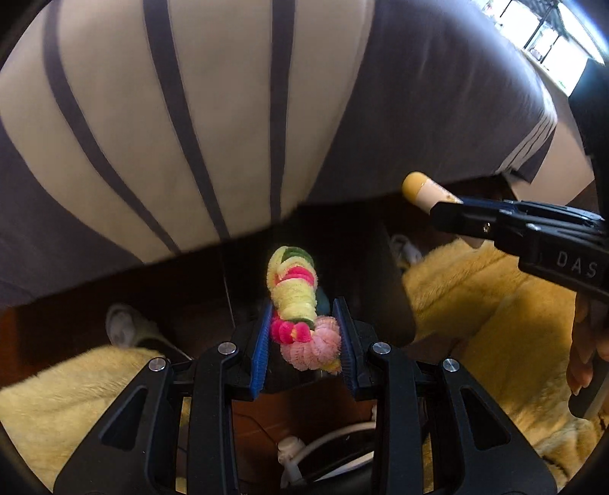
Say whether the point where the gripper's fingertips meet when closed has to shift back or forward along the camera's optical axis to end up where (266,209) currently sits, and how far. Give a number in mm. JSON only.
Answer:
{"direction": "forward", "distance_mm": 81}

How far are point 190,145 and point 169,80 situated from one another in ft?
0.15

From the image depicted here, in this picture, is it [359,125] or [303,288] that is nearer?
[303,288]

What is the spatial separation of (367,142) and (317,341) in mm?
154

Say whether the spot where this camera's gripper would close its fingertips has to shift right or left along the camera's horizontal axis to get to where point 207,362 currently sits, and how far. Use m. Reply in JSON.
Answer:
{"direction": "left", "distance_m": 0.033}

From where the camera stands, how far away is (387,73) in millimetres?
109

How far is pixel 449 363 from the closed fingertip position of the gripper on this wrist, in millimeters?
85

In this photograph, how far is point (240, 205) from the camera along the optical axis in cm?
18.7

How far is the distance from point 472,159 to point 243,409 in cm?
56.1

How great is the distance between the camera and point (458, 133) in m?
0.19

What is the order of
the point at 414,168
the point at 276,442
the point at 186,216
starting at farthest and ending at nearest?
the point at 276,442, the point at 414,168, the point at 186,216

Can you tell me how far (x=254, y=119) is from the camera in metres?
0.12

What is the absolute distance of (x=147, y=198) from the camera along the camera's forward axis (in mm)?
132

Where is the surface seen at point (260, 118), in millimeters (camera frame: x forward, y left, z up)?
(117, 26, 72)

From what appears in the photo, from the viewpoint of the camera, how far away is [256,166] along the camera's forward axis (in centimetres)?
15.4

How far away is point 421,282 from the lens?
0.32 metres

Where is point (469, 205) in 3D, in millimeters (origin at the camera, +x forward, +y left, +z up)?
(105, -90, 22)

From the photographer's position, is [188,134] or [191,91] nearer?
[191,91]

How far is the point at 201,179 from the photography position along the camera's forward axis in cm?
14.2

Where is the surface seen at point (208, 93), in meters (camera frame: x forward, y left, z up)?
(0.088, 0.047, 0.073)

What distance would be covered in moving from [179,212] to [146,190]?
0.04 m

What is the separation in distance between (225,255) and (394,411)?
212 millimetres

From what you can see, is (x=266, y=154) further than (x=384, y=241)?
No

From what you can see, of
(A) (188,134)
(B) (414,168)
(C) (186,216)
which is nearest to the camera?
(A) (188,134)

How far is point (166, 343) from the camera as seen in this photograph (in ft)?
1.03

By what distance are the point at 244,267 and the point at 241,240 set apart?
0.03 metres

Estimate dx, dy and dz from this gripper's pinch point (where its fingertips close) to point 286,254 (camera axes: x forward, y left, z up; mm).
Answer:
(5, 11, 30)
